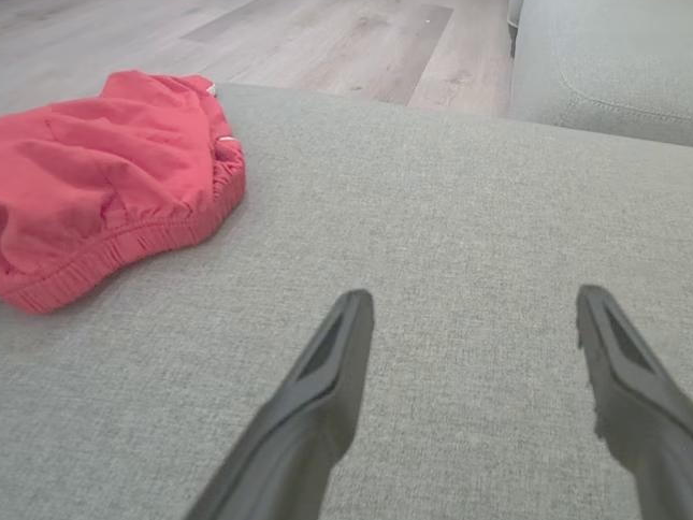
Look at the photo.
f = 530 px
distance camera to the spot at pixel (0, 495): 19.9 centimetres
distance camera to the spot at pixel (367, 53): 171.0 centimetres
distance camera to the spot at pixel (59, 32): 172.9 centimetres
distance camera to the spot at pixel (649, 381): 7.2 centimetres
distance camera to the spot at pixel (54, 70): 149.1 centimetres
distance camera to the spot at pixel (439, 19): 209.2 centimetres
